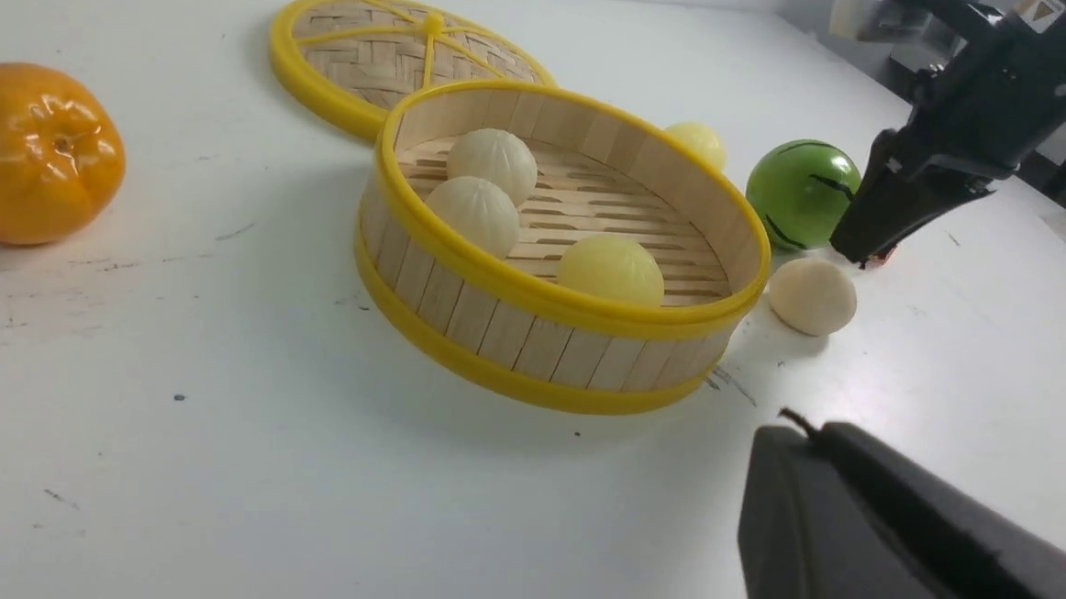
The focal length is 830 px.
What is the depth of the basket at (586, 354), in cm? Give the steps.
Actual size: about 19.2 cm
Edge pixels: (370, 178), (739, 320)
Size in the image = sqrt((739 - 370)^2 + (320 - 178)^2) = 395 px
Depth = focal length * actual size / size in the image = 830 * 19.2 / 395 = 40.3 cm
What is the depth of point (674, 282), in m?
0.467
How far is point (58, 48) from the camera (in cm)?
51.9
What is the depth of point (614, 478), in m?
0.377
